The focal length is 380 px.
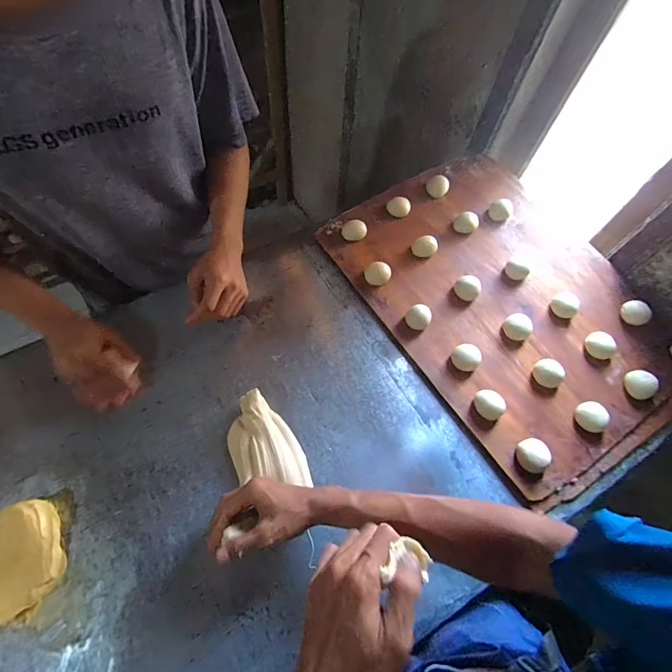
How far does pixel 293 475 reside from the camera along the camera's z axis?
0.515 meters

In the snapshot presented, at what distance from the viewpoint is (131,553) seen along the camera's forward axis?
474 mm

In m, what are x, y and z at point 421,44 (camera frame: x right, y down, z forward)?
(0.204, -0.694, 0.917)

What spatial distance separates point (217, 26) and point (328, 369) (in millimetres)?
489

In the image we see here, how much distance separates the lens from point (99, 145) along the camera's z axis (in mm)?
463

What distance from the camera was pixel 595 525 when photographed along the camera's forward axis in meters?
0.301

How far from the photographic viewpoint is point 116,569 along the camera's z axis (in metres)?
0.465

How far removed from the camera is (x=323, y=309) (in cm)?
65.0

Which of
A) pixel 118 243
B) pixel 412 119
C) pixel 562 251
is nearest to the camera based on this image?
pixel 118 243

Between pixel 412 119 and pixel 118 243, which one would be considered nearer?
pixel 118 243

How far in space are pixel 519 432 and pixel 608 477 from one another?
5.63 inches

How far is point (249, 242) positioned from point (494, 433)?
1.074 metres

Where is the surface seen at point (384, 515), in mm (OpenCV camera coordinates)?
(52, 194, 408)

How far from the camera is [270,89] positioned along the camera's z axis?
5.218 feet

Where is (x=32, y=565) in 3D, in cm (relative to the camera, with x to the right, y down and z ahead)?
(-36.7, 27.8, 45.2)

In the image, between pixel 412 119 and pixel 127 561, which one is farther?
pixel 412 119

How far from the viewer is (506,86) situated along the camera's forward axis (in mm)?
783

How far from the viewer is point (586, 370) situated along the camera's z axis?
0.620m

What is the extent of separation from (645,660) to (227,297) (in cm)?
55.1

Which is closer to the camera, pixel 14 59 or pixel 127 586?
pixel 14 59

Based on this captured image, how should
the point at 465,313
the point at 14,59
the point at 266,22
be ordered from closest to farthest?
the point at 14,59 → the point at 465,313 → the point at 266,22

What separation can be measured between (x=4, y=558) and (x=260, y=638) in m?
0.321

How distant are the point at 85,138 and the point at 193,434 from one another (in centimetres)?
39.8
